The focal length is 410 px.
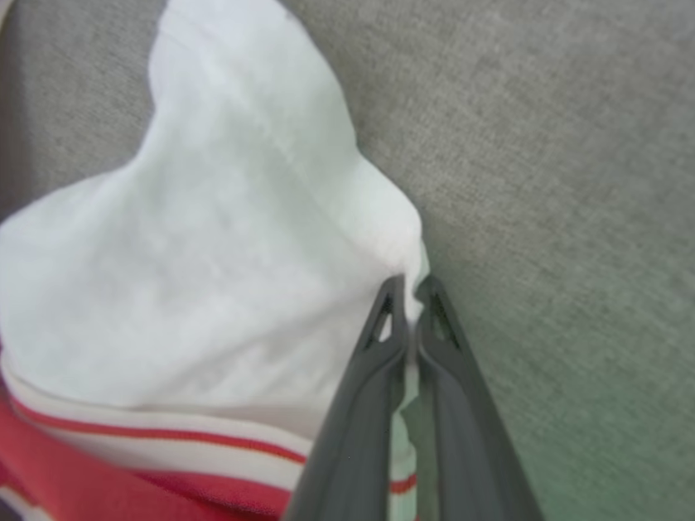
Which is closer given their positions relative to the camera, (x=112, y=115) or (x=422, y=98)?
(x=422, y=98)

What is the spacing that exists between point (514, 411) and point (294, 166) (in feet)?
0.249

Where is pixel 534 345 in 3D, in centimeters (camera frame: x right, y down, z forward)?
(4.2, 1.9, 8.5)

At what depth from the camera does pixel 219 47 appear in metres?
0.094

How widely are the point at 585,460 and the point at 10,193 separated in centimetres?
17.1

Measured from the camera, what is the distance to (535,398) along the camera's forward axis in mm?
86

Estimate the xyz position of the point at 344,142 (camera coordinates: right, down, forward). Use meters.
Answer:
(-0.001, -0.027, 0.094)

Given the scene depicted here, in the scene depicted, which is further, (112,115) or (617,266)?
(112,115)

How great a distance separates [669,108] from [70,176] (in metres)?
0.147

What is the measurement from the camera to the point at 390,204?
0.092 metres

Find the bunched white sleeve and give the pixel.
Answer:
[209, 243]

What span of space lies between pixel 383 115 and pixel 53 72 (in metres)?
0.092

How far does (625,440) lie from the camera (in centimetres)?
8.1

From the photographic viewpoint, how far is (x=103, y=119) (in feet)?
0.371

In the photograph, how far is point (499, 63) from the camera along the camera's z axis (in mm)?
82

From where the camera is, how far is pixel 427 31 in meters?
0.086

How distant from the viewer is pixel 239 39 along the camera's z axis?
9.3 centimetres
